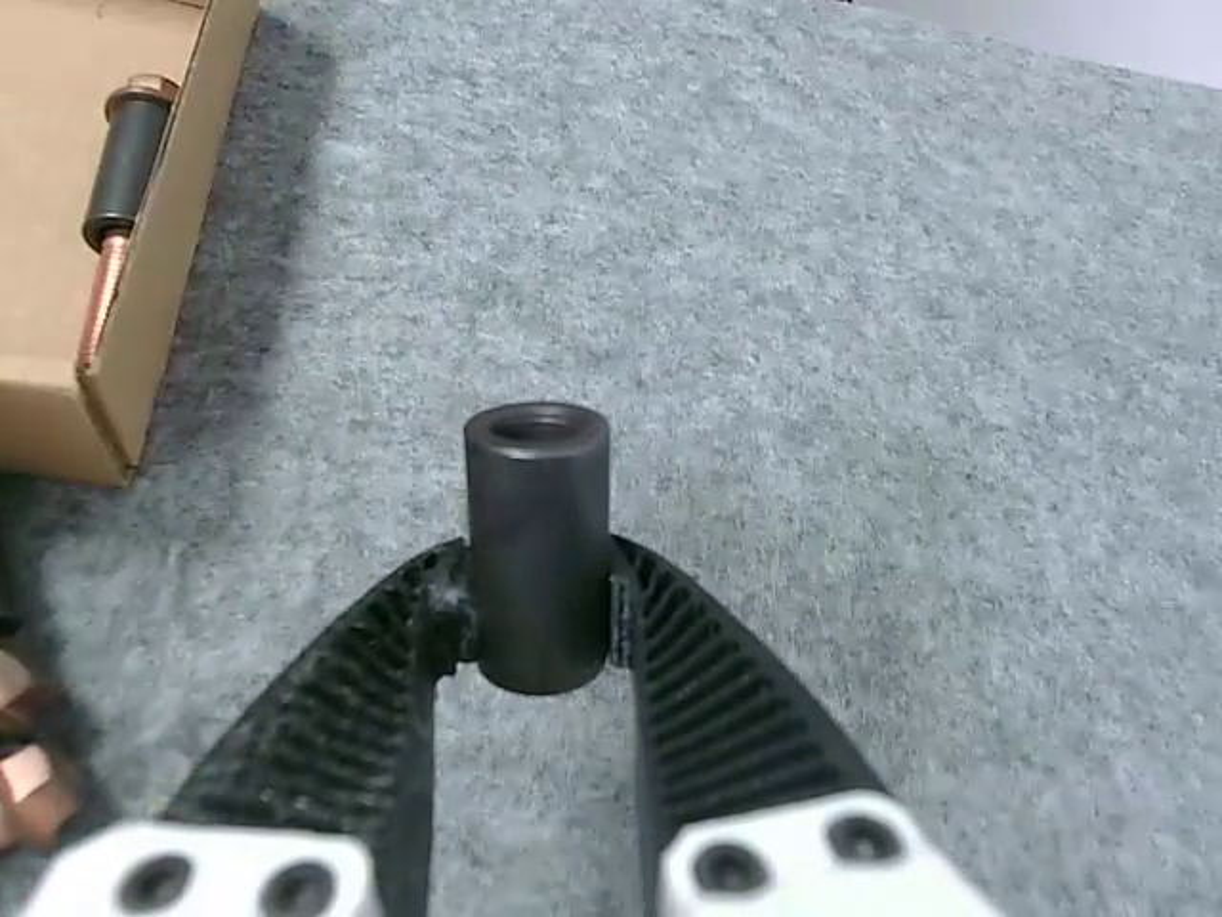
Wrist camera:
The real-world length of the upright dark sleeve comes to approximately 4.1 centimeters.
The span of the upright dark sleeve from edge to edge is 1.9 centimeters.
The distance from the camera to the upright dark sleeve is 11.4 centimeters.
